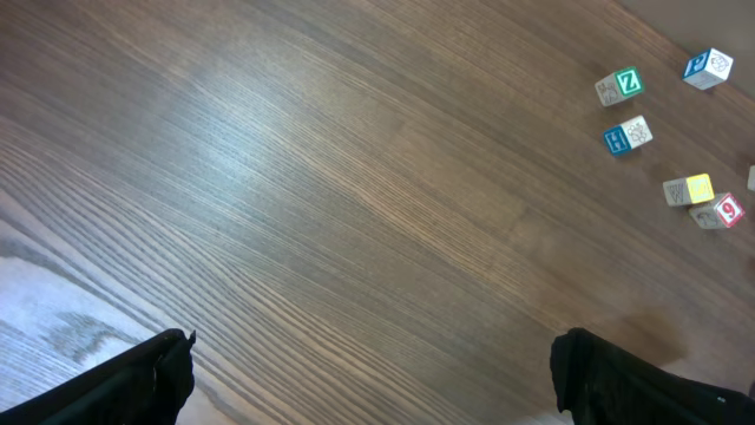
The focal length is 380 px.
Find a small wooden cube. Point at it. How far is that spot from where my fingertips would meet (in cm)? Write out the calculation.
Where the fingertips would meet: at (374, 349), depth ≈ 9.5 cm
Small wooden cube: at (716, 214), depth ≈ 42.7 cm
Forward = object depth - fingertip depth = 42.7 - 9.5 = 33.2 cm
Right of the fingertips ≈ 38.2 cm
Down from the fingertips ≈ -3.3 cm
Straight-line distance = √(forward² + right² + down²) = √(33.2² + 38.2² + (-3.3)²) = 50.7 cm
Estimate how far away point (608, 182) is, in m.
0.445
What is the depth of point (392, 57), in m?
0.424
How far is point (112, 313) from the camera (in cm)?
36.0
